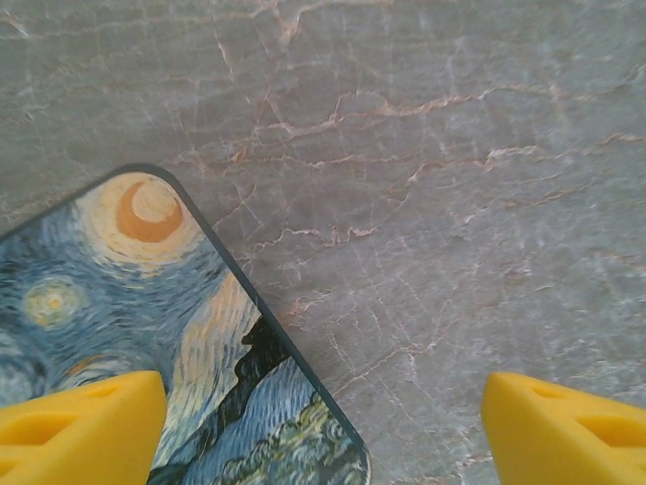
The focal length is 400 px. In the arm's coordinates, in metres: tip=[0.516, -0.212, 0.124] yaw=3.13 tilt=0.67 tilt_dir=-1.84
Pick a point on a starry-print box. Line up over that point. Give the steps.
Starry-print box: at (119, 282)
Spot straight below the gripper: (305, 374)
Gap right in the image: about -0.056 m
Gap up in the image: about 0.027 m
Image right, in the arm's axes = (cos(yaw), sin(yaw)) = (cos(3.13), sin(3.13)) = (-1.000, 0.012)
Image up, in the arm's axes = (-sin(yaw), cos(yaw)) = (-0.012, -1.000)
Move = gap right * image right + gap up * image up = -0.056 * (-1.000, 0.012) + 0.027 * (-0.012, -1.000) = (0.056, -0.028) m
New position = tip + move = (0.516, -0.212) + (0.056, -0.028) = (0.572, -0.240) m
Distance to move = sqrt(0.056^2 + (-0.028)^2) = 0.063 m
Lined up already (within 0.02 m)? 0.063 >= 0.02, so no
